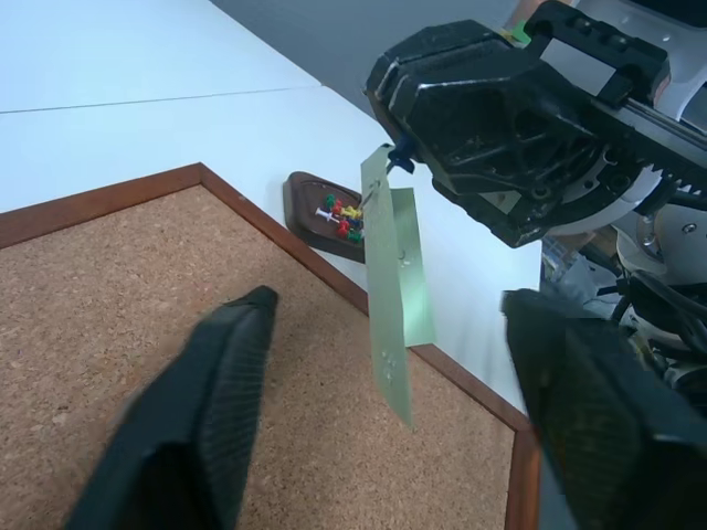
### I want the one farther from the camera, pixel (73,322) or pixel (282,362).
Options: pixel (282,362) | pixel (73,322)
pixel (282,362)

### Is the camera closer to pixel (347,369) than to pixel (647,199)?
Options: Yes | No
No

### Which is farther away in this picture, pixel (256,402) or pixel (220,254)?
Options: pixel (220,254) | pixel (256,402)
pixel (220,254)

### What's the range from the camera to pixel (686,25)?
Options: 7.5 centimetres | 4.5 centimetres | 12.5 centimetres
12.5 centimetres

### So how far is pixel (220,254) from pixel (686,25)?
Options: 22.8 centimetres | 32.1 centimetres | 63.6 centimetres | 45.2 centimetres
22.8 centimetres

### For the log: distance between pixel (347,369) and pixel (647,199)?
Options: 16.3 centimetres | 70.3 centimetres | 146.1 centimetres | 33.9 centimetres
16.3 centimetres

